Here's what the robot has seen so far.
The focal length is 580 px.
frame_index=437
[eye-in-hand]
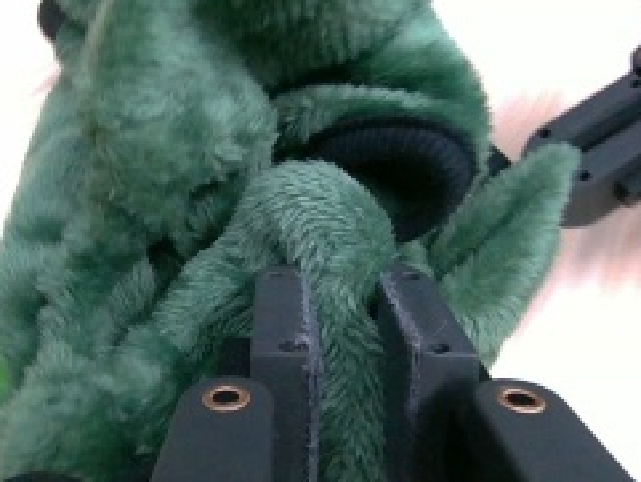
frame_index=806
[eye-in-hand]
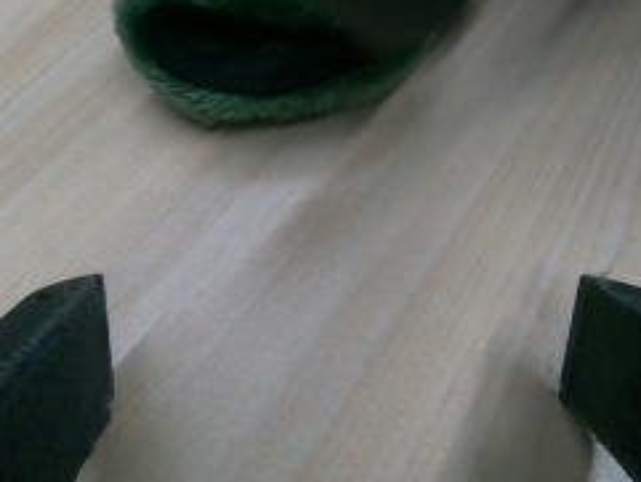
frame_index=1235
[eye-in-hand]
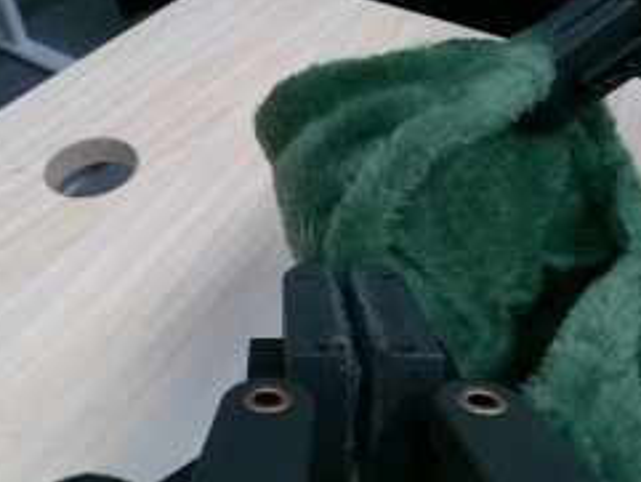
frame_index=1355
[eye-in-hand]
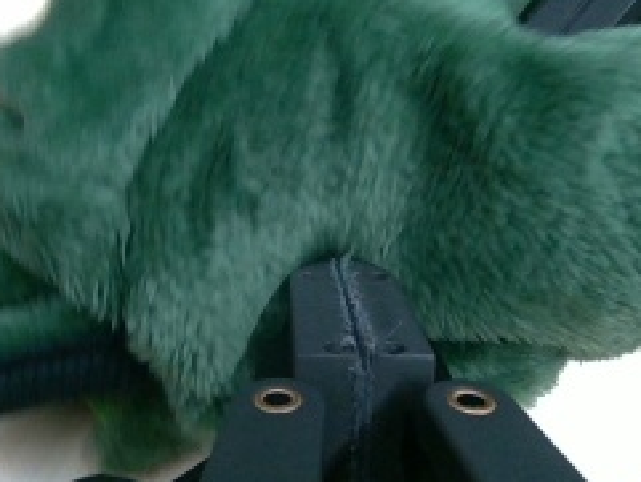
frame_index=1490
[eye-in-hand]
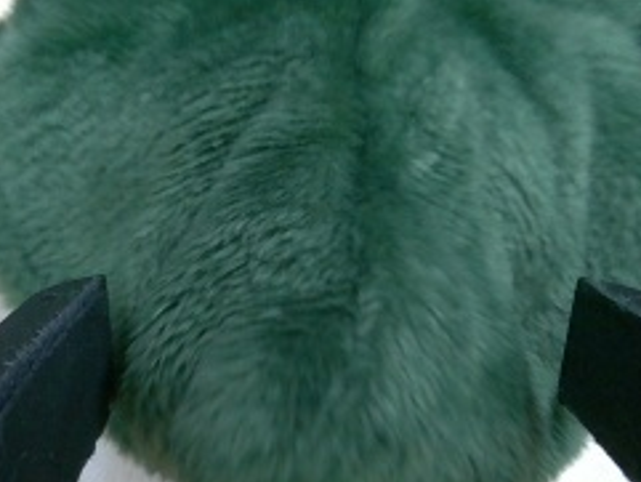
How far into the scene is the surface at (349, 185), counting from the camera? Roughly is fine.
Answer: By my estimate, the surface at (349, 185) is 3 in from the camera.
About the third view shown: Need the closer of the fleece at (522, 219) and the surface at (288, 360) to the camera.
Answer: Out of the fleece at (522, 219) and the surface at (288, 360), closest to the camera is the surface at (288, 360).
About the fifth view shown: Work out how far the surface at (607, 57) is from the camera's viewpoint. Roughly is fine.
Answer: The distance between the camera and the surface at (607, 57) comes out to 4 in.
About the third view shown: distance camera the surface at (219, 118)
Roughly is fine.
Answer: The z-distance from the camera to the surface at (219, 118) is 13 in.
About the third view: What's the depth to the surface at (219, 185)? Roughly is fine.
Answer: The surface at (219, 185) has a depth from the camera of 12 in.
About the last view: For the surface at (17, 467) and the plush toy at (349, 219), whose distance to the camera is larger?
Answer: Between the plush toy at (349, 219) and the surface at (17, 467), the one that lies farther from the camera is the plush toy at (349, 219).
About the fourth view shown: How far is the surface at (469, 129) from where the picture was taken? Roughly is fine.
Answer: The photo places the surface at (469, 129) at a depth of 4 in.
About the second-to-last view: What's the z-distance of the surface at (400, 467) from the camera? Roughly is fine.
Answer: The camera depth at the surface at (400, 467) is 3 in.
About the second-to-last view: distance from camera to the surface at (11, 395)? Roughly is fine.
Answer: The surface at (11, 395) lies at roughly 4 in from the camera.
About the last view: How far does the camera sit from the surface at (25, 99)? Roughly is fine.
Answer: Measured from the camera, the surface at (25, 99) is 4 in away.
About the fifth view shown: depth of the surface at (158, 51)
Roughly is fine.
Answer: The range from the camera to the surface at (158, 51) is 4 in.
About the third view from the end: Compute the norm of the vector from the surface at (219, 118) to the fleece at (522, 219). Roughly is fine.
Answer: As the crow flies, the surface at (219, 118) to the fleece at (522, 219) is 9 in.
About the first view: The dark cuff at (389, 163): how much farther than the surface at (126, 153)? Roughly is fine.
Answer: The dark cuff at (389, 163) sits deeper in the scene than the surface at (126, 153), by 1 in.
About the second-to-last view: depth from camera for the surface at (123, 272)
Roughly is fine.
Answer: The surface at (123, 272) sits 4 in from the camera.
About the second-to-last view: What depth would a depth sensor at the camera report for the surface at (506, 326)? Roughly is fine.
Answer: The surface at (506, 326) has a depth from the camera of 4 in.
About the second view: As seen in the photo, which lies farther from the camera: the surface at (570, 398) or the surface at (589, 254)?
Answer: When the surface at (570, 398) and the surface at (589, 254) are compared by camera distance, the farther is the surface at (589, 254).
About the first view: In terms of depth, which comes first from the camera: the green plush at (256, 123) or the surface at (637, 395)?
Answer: Looking at the green plush at (256, 123) and the surface at (637, 395), what sits nearer the lens is the green plush at (256, 123).
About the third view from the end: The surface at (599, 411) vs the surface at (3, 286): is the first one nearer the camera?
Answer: Yes.
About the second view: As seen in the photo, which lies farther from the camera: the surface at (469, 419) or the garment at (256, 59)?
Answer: Of the two, the surface at (469, 419) and the garment at (256, 59), the farther is the garment at (256, 59).
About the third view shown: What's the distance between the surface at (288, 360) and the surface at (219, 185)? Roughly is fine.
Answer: Between the surface at (288, 360) and the surface at (219, 185), the distance is 9 in.
